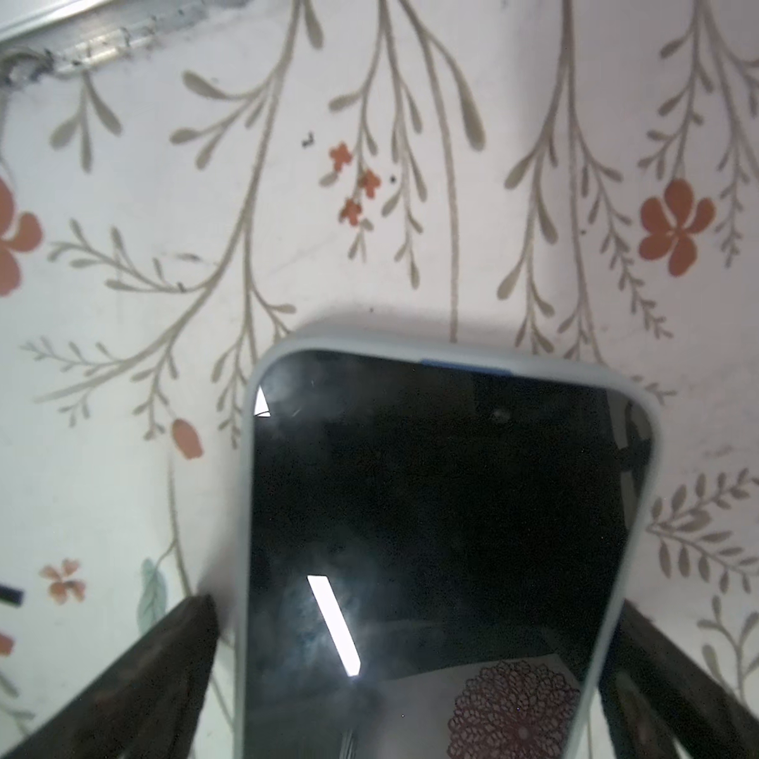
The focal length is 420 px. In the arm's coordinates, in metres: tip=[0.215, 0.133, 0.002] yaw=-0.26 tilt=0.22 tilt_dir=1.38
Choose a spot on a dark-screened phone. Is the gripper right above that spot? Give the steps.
Dark-screened phone: pixel (441, 525)
Where the gripper would land: (398, 622)
Error right in the picture: about 0.008 m
Error up in the picture: about 0.027 m
Picture right, in the arm's axes = (cos(yaw), sin(yaw)) = (cos(-0.26), sin(-0.26)) = (0.966, -0.257)
Picture up, in the arm's axes = (-sin(yaw), cos(yaw)) = (0.257, 0.966)
Move = error right * picture right + error up * picture up = 0.008 * (0.966, -0.257) + 0.027 * (0.257, 0.966) = (0.015, 0.024) m
Goal = tip + move = (0.215, 0.133) + (0.015, 0.024) = (0.230, 0.157) m
Distance to move = sqrt(0.015^2 + 0.024^2) = 0.028 m
Lined up (within 0.02 m)? 0.028 >= 0.02, so no
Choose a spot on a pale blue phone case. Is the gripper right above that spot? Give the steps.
Pale blue phone case: pixel (243, 525)
Where the gripper would land: (398, 622)
Error right in the picture: about -0.029 m
Error up in the picture: about 0.027 m
Picture right, in the arm's axes = (cos(yaw), sin(yaw)) = (cos(-0.26), sin(-0.26)) = (0.966, -0.257)
Picture up, in the arm's axes = (-sin(yaw), cos(yaw)) = (0.257, 0.966)
Move = error right * picture right + error up * picture up = -0.029 * (0.966, -0.257) + 0.027 * (0.257, 0.966) = (-0.021, 0.034) m
Goal = tip + move = (0.215, 0.133) + (-0.021, 0.034) = (0.194, 0.167) m
Distance to move = sqrt((-0.021)^2 + 0.034^2) = 0.040 m
Lined up (within 0.02 m)? 0.040 >= 0.02, so no
